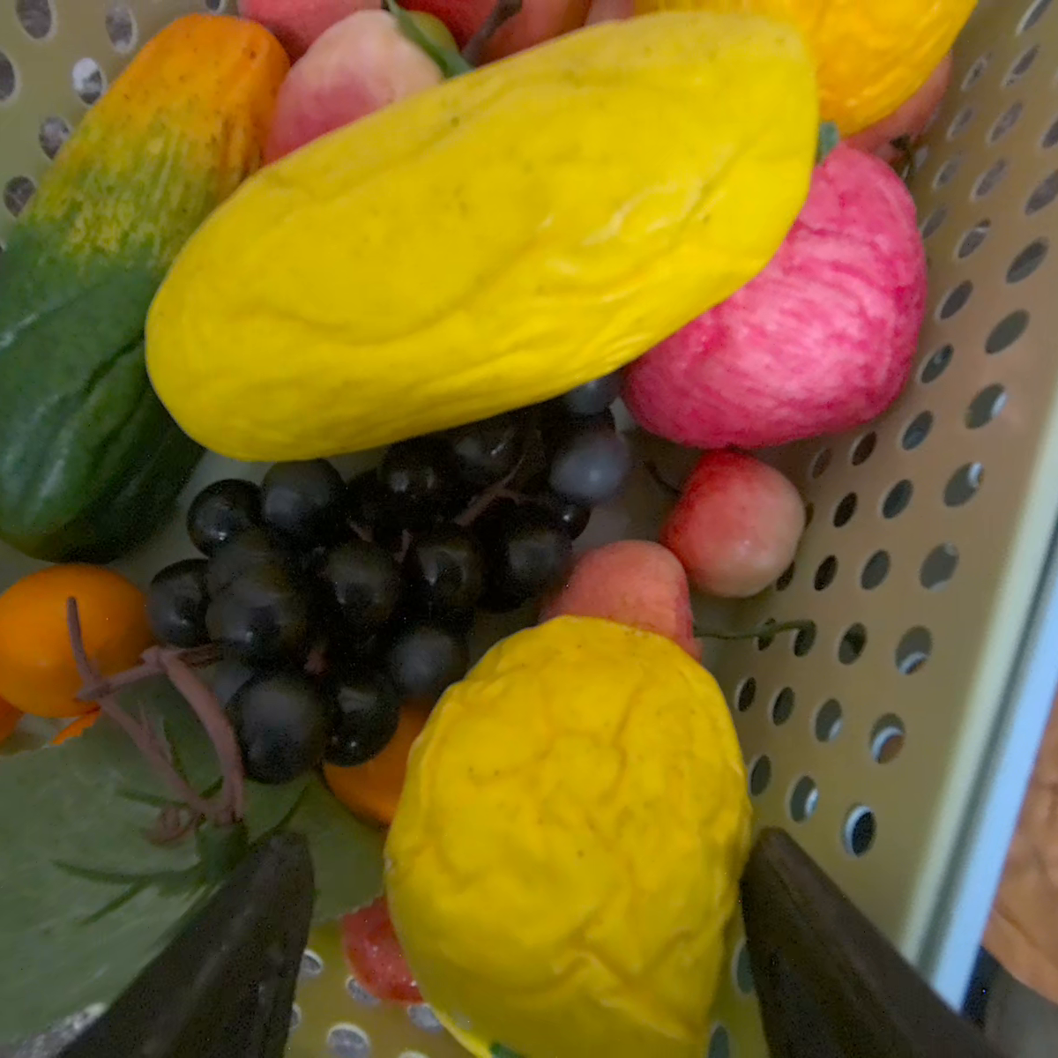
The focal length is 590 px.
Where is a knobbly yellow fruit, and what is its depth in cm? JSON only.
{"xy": [566, 806], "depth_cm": 8.6}
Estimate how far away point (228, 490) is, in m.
0.131
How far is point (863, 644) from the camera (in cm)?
12.1
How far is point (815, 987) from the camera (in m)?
0.073
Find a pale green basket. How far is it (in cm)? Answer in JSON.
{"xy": [876, 548], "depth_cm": 12.1}
